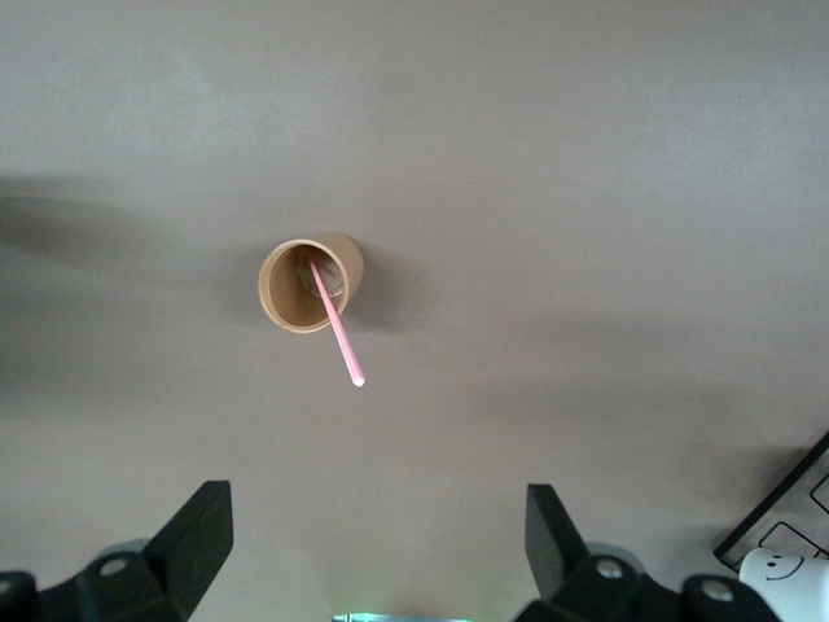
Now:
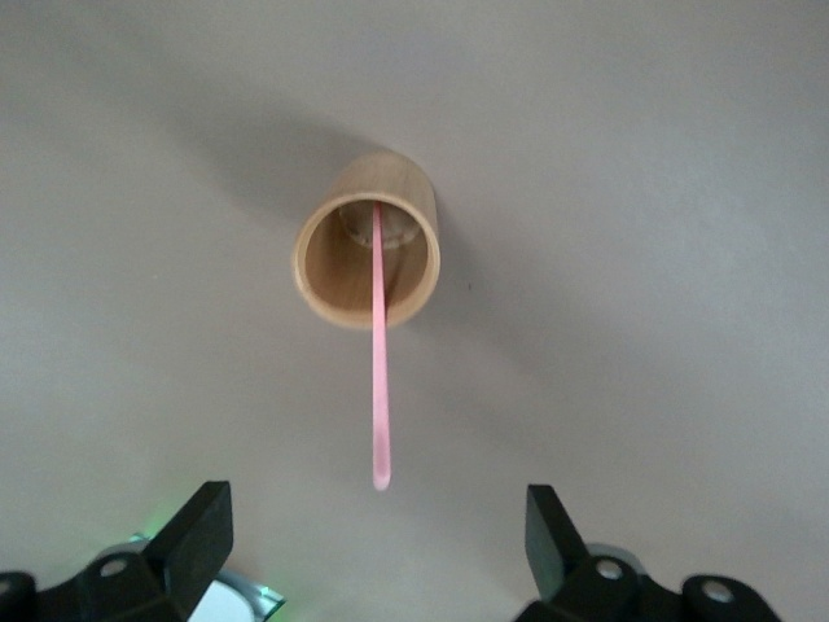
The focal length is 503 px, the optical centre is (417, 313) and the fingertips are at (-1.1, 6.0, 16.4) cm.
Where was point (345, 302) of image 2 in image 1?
[316, 321]
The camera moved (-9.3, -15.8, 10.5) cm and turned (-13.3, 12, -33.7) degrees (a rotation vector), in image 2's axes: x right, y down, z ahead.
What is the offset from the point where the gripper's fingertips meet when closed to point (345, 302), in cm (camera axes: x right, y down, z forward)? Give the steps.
In image 1: (316, 321)
Lens distortion: small
With the camera's turn undone = (316, 321) rotated by (13.3, -12, 33.7) degrees = (250, 109)
Parallax in y = 109 - 302 = -193 px
Pixels from centre = 109 - 313 = -204 px
Depth = (focal length * move down - pixels from centre * move ahead) / parallax = (503 * (-15.8) - (-204) * 10.5) / (-193) = (-7947.4 - (-2142)) / (-193) = -5805.4 / (-193) = 30.1 cm
Right of the camera = (x - centre x) * depth / focal length = (345 - 417) * 30.1 / 503 = -4.3 cm
Down from the camera = (y - centre y) * depth / focal length = (302 - 313) * 30.1 / 503 = -0.7 cm
Offset = (right, down, depth) - fingertips = (-4.3, -0.7, 30.1) - (-1.1, 6.0, 16.4) = (-3.2, -6.7, 13.7) cm
Between the fingers? no
